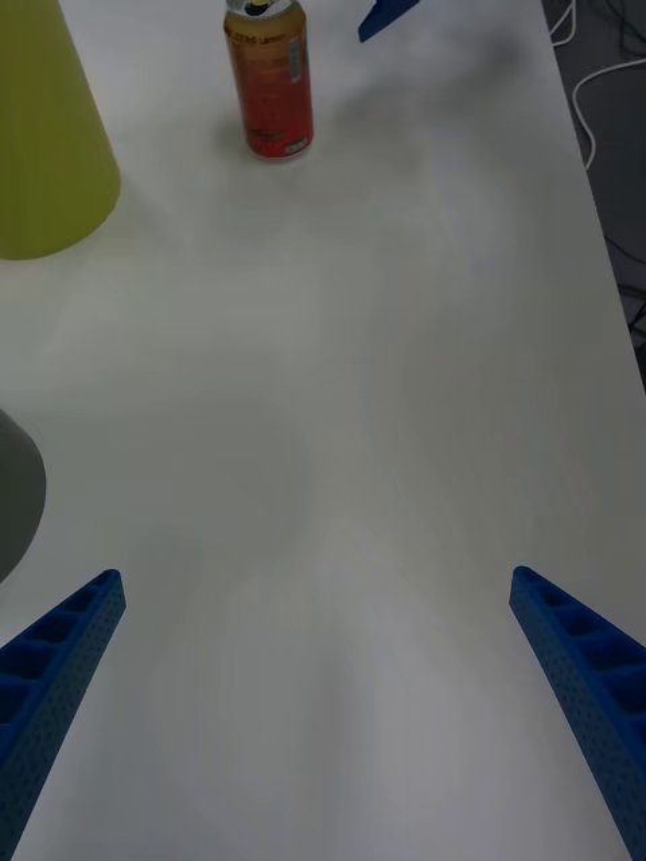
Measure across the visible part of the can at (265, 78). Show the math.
Physical size ≈ 6.1 cm
Edge pixels: (235, 81), (309, 76)
Size in the image = √((309 − 235)² + (81 − 76)²) = 74 px
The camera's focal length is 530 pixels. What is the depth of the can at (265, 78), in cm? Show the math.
Distance from the camera = focal length × physical size / size in the image = 530 × 6.1 / 74 = 43.7 cm
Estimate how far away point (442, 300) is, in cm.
41.4
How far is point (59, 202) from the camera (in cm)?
42.9
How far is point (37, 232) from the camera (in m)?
0.440
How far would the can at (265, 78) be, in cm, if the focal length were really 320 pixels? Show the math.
Distance from the camera = focal length × physical size / size in the image = 320 × 6.1 / 74 = 26.4 cm
